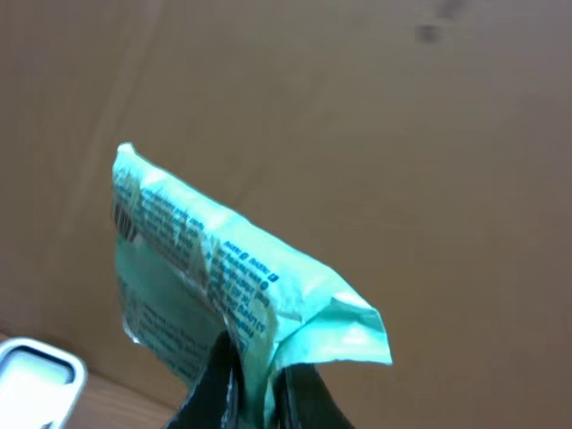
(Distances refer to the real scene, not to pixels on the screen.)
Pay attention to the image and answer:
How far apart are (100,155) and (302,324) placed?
342mm

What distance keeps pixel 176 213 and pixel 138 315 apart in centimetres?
3.9

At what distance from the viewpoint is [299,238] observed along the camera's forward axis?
0.385 metres

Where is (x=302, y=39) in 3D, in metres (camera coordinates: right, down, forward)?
(0.012, -0.134, 0.296)

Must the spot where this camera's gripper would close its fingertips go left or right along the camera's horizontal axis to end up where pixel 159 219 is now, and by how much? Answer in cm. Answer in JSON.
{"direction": "left", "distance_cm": 2.7}

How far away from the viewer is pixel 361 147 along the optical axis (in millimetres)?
334

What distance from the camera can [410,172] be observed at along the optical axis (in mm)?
343

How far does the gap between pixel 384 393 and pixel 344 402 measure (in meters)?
0.051

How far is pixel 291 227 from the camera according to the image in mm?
380

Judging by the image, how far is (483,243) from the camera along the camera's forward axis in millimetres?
373

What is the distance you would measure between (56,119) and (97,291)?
0.201 m

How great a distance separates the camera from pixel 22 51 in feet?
1.026

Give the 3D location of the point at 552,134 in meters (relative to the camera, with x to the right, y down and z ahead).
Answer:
(0.210, -0.064, 0.318)

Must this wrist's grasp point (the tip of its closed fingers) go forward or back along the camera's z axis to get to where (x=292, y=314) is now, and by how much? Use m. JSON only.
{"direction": "back", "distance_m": 0.020}

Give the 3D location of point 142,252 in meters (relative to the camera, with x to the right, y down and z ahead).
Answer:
(-0.041, 0.011, 0.107)

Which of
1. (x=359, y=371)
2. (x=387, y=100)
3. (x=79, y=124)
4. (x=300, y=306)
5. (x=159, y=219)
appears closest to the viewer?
(x=300, y=306)

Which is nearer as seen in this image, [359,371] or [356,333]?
[356,333]

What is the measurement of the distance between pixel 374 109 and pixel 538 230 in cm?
18.9

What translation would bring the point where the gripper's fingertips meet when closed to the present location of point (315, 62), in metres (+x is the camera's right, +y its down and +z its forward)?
(0.029, -0.153, 0.209)

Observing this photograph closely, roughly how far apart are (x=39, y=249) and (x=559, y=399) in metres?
0.622

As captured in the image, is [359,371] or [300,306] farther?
[359,371]

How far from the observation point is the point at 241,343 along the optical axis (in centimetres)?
7.7

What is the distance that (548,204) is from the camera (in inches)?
13.69

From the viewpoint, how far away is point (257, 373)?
0.242 feet

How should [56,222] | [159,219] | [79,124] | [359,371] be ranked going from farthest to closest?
[359,371] → [56,222] → [79,124] → [159,219]

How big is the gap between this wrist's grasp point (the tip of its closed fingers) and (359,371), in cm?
42.0

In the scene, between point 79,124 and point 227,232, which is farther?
point 79,124
